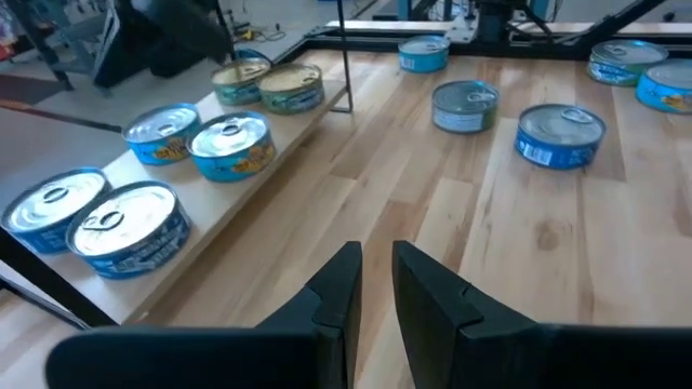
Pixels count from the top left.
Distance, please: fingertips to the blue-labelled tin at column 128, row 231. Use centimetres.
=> About 24.2 centimetres.
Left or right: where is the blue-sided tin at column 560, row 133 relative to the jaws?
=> Easy: right.
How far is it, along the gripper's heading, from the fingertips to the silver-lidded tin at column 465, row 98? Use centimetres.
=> Approx. 36.9 centimetres.
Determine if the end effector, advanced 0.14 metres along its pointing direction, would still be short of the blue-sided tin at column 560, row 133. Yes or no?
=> Yes
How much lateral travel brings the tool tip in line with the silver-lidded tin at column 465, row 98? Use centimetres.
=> Probably 13.9 centimetres to the right.
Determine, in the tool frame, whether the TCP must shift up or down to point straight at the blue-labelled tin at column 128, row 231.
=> The gripper should go down.
